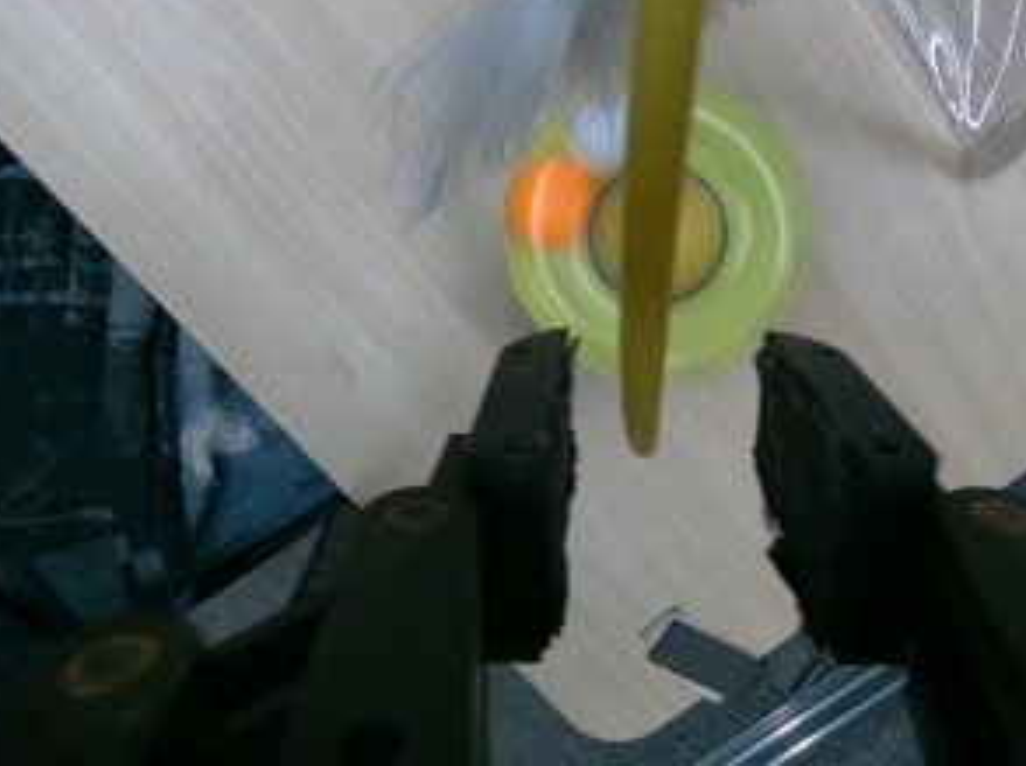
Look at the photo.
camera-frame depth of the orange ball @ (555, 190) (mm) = 205
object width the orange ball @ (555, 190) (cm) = 2.2
